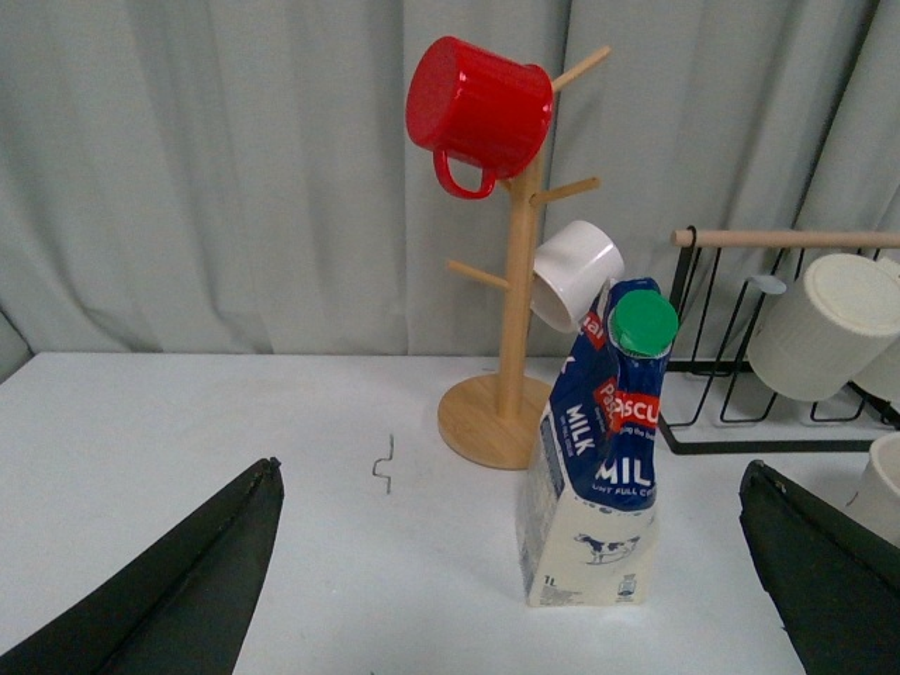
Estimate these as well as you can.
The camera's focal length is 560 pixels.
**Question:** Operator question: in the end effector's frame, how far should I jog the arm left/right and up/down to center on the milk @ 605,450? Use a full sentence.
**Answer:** It's 68 mm right and 115 mm down in the gripper's frame.

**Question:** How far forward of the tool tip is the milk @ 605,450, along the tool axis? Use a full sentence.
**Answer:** Measured along the approach axis, the fingertips are short of the milk @ 605,450 by 138 mm.

